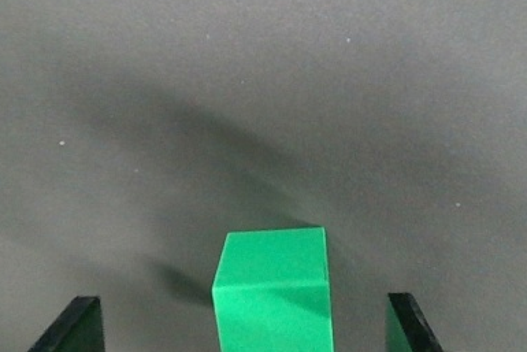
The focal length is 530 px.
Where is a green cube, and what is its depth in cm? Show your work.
Location: (277, 306)
Opposite edges: (214, 310), (330, 301)
Size in the image = √((330 − 214)² + (310 − 301)²) = 116 px
Physical size ≈ 3.5 cm
Distance = focal length × physical size / size in the image = 530 × 3.5 / 116 = 16.0 cm
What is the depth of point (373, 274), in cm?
19.1
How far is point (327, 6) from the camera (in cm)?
16.3
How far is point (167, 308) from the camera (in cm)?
19.9
